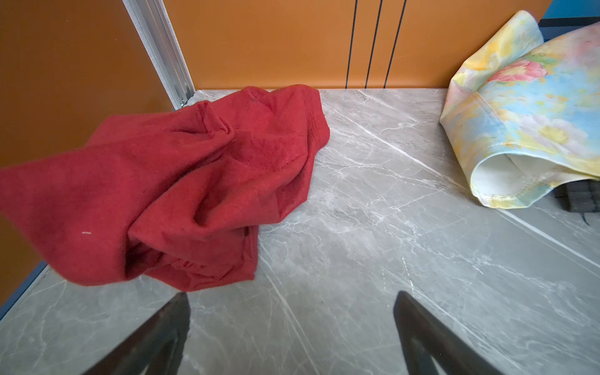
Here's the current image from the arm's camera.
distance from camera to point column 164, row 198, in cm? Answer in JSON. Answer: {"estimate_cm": 13.0}
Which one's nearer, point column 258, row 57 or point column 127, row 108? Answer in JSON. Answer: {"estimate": "point column 127, row 108"}
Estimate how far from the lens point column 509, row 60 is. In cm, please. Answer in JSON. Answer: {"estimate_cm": 32.0}
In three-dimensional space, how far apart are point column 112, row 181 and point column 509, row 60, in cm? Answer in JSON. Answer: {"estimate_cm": 51.0}
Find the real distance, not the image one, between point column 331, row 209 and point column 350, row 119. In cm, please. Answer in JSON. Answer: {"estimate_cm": 16.0}
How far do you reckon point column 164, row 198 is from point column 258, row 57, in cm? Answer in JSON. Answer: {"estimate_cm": 36.0}
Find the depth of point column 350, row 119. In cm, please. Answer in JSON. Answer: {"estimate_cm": 31.8}
